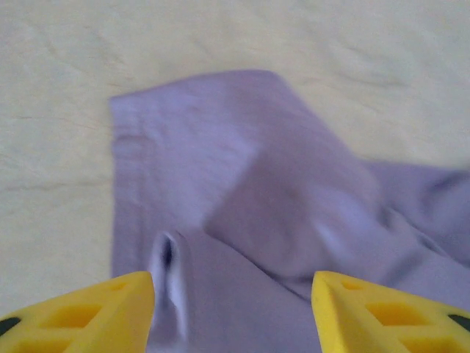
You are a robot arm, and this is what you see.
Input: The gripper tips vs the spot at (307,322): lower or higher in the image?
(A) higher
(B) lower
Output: (A) higher
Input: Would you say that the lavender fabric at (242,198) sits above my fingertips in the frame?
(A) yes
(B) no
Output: (A) yes
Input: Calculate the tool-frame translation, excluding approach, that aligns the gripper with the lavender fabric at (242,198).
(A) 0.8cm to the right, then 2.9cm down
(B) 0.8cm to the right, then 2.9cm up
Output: (A) 0.8cm to the right, then 2.9cm down
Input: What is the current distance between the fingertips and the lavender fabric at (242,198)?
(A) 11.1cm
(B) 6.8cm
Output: (A) 11.1cm
